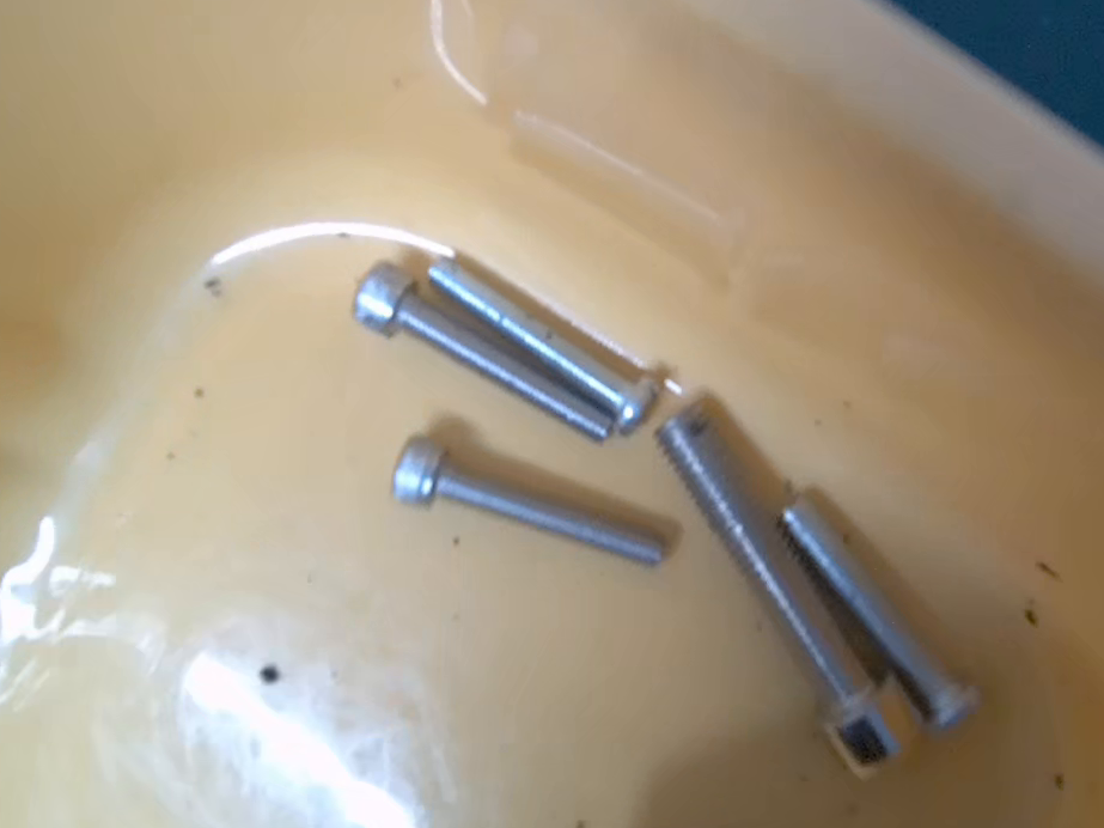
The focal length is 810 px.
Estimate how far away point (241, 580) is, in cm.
11.0
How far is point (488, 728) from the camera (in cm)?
11.1
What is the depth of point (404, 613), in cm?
11.0
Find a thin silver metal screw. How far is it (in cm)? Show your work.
Position in the image: (618, 387)
Endpoints: (450, 259), (646, 413)
Span in the image = sqrt((646 - 450)^2 + (413 - 259)^2) = 249 px
True span ≈ 3.1 cm
Depth = focal length * true span / span in the image = 810 * 3.1 / 249 = 10.1 cm
